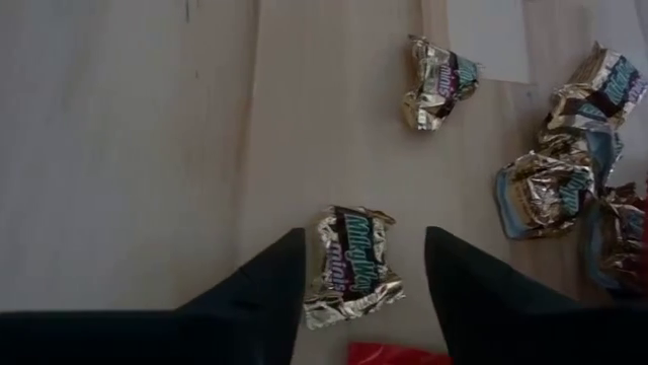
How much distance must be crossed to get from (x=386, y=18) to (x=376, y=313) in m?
0.135

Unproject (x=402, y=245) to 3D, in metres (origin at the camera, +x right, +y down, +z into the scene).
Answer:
(0.031, 0.025, 0.135)

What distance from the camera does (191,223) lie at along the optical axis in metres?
0.127

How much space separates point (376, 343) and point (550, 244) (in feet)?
0.288

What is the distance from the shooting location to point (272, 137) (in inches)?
5.47

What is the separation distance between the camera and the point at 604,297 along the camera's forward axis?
0.141 m

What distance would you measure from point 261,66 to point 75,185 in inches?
3.46

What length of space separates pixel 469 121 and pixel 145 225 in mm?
145

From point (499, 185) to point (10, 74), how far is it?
0.677ft

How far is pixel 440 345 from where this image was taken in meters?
0.128

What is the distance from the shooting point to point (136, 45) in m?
0.141

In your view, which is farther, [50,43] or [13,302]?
[50,43]

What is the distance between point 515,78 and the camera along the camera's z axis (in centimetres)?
16.2

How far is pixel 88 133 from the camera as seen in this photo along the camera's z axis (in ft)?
0.426

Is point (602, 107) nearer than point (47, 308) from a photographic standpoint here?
No

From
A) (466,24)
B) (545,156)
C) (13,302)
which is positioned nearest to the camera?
(13,302)

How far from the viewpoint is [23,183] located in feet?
0.402

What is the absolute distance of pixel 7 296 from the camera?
0.373 feet

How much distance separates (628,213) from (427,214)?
75mm

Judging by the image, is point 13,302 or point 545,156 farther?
point 545,156

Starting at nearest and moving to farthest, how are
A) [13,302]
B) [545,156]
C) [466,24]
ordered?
[13,302], [545,156], [466,24]

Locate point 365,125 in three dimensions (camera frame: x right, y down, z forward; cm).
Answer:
(1.7, -2.6, 14.5)

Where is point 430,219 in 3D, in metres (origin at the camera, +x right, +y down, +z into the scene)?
(0.044, 0.015, 0.139)
